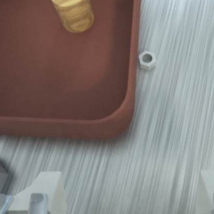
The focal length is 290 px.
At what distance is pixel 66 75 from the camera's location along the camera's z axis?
0.795ft

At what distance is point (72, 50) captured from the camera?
24.9 cm

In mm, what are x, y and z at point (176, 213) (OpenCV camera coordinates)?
(48, 73, 200)

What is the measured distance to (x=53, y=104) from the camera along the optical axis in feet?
0.773

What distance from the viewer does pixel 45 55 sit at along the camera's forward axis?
9.89 inches

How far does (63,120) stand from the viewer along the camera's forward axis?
0.185m

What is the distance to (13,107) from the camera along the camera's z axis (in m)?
0.240

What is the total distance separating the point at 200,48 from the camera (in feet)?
0.780

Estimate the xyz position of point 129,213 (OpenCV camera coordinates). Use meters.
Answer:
(0.015, 0.074, 0.205)

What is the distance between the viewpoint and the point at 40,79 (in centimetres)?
24.4

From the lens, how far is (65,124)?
0.189 metres
